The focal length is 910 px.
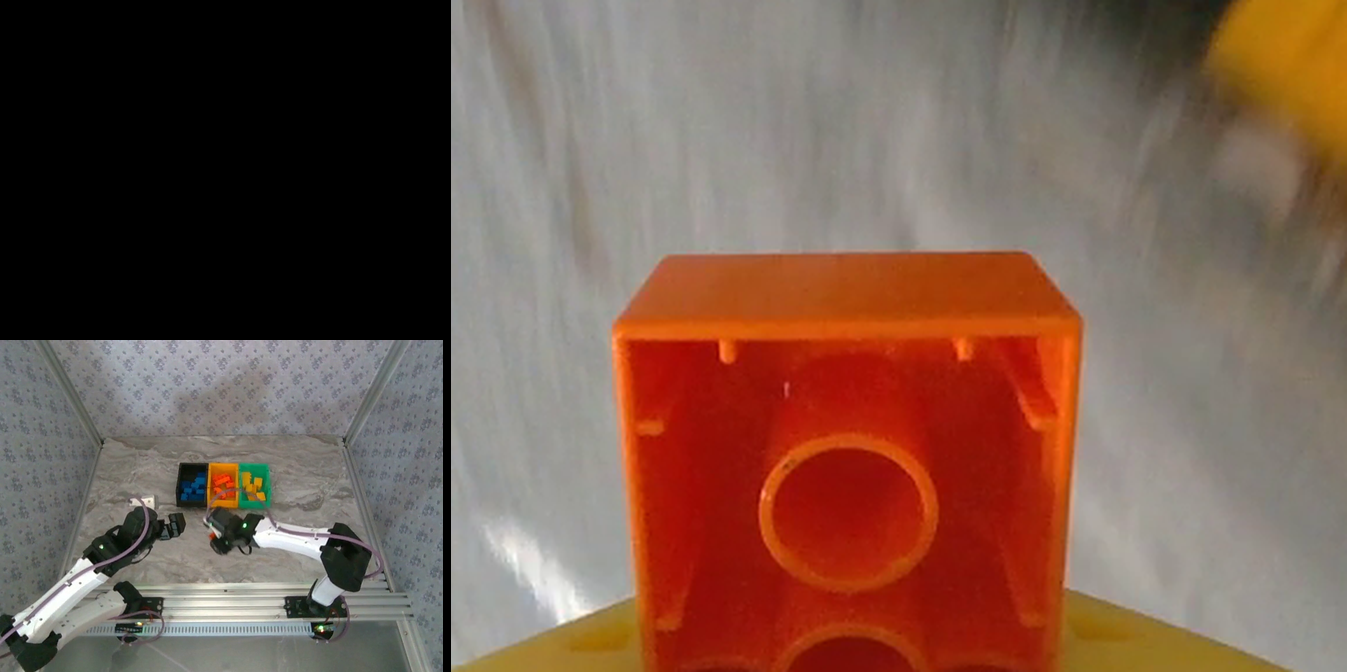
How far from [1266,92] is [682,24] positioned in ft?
0.47

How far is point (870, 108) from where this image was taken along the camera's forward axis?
0.23 metres

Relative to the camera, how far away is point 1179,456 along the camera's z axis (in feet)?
0.70

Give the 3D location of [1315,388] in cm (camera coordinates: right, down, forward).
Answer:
(9.3, 1.2, 21.2)

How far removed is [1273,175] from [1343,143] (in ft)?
0.09

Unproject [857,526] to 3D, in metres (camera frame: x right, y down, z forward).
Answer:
(-0.003, 0.014, 0.070)

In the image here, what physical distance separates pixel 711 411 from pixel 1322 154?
188 millimetres

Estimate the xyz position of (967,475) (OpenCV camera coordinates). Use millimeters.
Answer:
(6, 11, 77)

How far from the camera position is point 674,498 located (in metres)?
0.07

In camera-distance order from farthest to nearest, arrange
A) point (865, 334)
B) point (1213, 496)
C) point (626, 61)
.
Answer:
point (626, 61)
point (1213, 496)
point (865, 334)

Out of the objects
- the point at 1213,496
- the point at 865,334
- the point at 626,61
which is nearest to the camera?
the point at 865,334

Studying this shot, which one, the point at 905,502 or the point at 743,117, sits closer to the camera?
the point at 905,502

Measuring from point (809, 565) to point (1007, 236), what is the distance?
0.535ft

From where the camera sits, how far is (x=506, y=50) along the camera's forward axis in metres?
0.24

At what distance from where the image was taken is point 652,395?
0.213ft

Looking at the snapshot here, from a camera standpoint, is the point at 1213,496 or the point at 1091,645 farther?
the point at 1213,496

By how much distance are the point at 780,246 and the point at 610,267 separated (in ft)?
0.15

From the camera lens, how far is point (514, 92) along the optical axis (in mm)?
235

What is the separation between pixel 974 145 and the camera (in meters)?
0.22

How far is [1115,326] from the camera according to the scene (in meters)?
0.22

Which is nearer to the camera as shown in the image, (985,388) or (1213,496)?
(985,388)

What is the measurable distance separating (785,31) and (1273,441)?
15.4 cm

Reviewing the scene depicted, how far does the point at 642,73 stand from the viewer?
23.3cm
